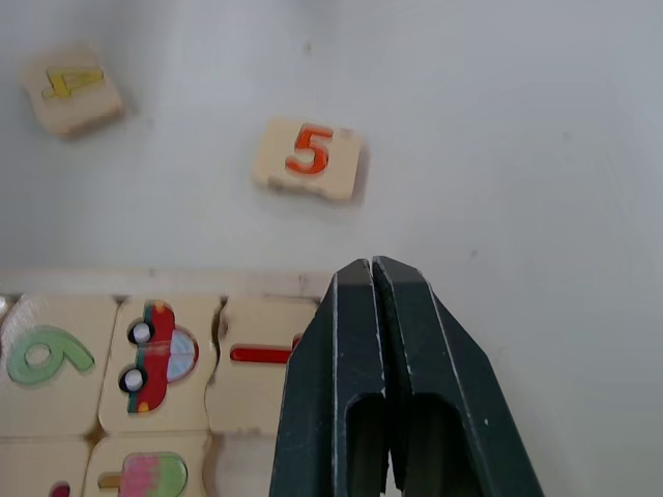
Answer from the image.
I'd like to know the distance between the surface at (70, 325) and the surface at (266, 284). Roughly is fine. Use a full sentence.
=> A straight line from the surface at (70, 325) to the surface at (266, 284) would be 5 cm long.
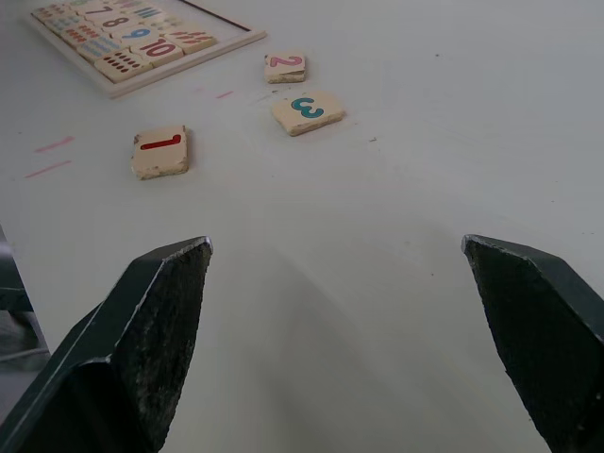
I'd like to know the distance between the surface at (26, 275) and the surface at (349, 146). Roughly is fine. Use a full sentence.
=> A straight line from the surface at (26, 275) to the surface at (349, 146) would be 15 cm long.
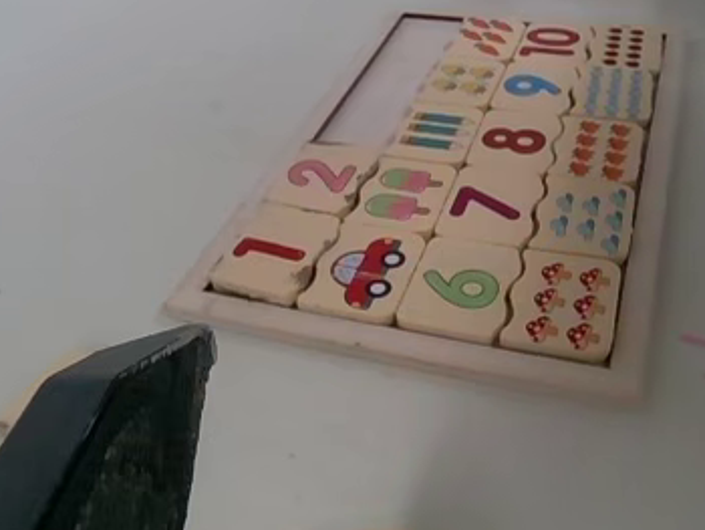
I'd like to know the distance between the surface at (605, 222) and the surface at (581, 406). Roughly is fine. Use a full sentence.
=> A straight line from the surface at (605, 222) to the surface at (581, 406) would be 7 cm long.
